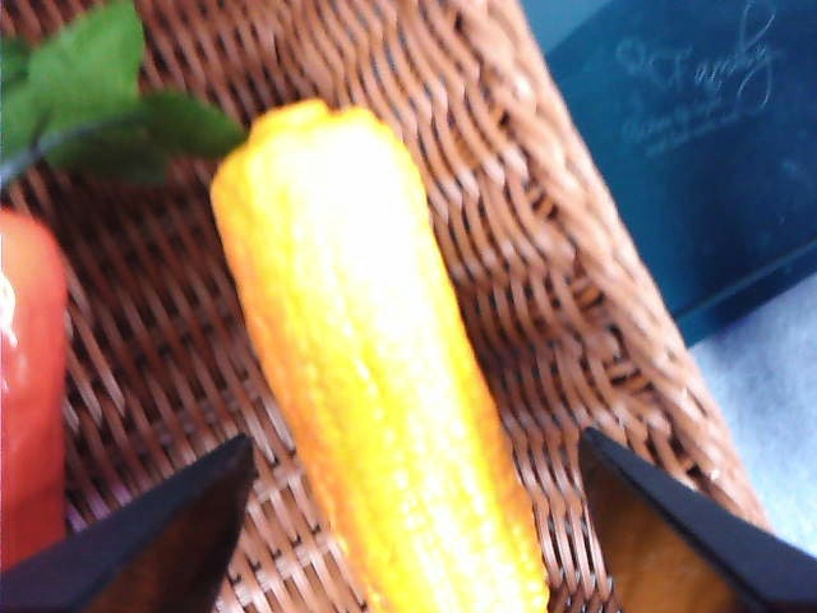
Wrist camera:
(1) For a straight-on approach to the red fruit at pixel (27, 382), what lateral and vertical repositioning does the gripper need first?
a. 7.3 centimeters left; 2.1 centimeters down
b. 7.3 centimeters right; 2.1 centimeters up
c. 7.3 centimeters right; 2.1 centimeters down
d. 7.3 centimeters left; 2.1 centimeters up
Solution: d.
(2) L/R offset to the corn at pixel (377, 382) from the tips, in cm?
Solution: 0.9 centimeters left
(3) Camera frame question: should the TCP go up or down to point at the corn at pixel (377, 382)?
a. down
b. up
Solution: b.
